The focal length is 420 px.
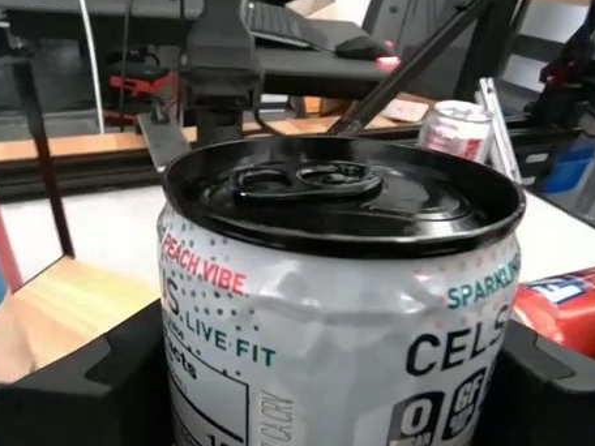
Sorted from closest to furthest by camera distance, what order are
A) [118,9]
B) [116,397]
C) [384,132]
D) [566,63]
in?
[116,397] < [384,132] < [566,63] < [118,9]

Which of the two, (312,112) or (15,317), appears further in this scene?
(312,112)

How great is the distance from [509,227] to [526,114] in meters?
0.86

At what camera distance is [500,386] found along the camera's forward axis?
0.07 m

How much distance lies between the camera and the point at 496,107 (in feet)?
2.00

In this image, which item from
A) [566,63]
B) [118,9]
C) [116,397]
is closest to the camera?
[116,397]

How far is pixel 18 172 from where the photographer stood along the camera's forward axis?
0.45m

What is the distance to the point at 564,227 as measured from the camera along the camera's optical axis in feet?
1.65

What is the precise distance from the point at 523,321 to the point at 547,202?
0.34 m

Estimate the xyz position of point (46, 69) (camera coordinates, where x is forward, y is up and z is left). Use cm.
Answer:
(276.3, 106.3, 173.9)

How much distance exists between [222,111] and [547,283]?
353 mm

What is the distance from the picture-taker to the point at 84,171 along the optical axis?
46.5cm

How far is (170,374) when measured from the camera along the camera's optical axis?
71 millimetres

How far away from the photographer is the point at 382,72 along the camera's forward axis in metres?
0.82

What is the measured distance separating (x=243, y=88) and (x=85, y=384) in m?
0.43

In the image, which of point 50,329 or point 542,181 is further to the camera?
point 542,181

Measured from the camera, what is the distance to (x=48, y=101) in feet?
9.38

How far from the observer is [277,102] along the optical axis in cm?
80.6

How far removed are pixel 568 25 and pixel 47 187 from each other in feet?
9.48

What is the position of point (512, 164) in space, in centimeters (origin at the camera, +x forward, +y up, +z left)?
(60.1, 7.9, -28.9)

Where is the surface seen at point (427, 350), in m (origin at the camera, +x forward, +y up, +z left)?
(0.054, -0.016, -0.016)
